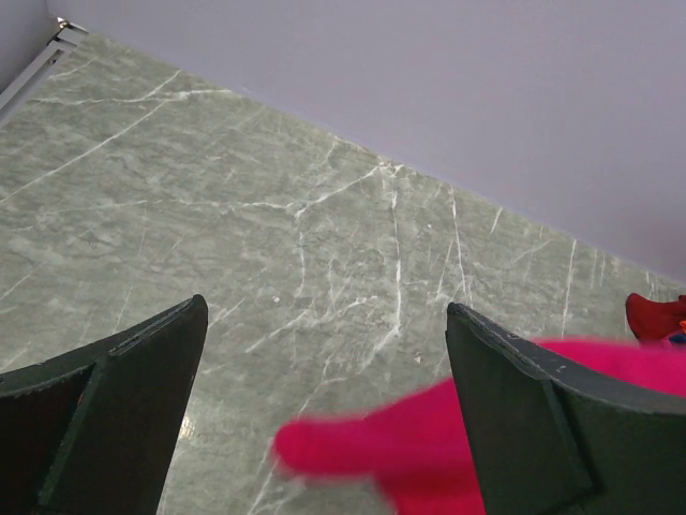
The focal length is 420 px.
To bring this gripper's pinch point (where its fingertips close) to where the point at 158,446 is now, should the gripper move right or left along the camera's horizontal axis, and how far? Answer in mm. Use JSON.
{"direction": "left", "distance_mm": 44}

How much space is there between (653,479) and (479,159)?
0.595 m

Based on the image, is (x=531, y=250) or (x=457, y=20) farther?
(x=531, y=250)

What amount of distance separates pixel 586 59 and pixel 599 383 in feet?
1.660

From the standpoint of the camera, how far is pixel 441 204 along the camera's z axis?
0.617m

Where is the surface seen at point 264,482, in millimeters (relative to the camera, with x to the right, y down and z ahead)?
(-69, 198, 372)

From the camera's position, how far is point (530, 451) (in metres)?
0.083

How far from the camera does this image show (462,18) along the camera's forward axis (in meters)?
0.450

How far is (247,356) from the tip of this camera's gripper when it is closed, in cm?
29.2

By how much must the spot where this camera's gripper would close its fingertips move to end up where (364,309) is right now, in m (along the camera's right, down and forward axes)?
(0.033, 0.040, 0.340)

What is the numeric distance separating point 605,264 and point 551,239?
0.112 meters

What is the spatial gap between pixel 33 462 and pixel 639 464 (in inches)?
3.59

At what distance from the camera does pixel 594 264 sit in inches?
27.00

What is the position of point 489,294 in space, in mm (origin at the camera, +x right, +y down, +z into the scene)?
(202, 47, 571)

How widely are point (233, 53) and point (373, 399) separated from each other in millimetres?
457

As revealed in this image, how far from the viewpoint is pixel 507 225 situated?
64.9 cm

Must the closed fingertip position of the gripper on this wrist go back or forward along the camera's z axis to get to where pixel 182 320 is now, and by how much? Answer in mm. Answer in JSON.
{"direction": "back", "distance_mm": 21}

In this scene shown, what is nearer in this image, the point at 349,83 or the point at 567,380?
the point at 567,380

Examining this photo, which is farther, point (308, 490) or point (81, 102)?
point (81, 102)

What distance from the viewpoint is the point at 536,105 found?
1.695ft

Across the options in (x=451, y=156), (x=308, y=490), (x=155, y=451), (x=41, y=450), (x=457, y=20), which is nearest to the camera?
(x=41, y=450)

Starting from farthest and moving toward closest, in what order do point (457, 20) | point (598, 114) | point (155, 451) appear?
point (598, 114)
point (457, 20)
point (155, 451)

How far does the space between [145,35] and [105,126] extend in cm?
14.9

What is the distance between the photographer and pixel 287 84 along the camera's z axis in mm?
558

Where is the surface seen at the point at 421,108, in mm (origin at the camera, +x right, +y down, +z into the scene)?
(106, -200, 552)

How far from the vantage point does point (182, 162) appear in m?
0.489

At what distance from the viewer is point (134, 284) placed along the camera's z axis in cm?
40.8
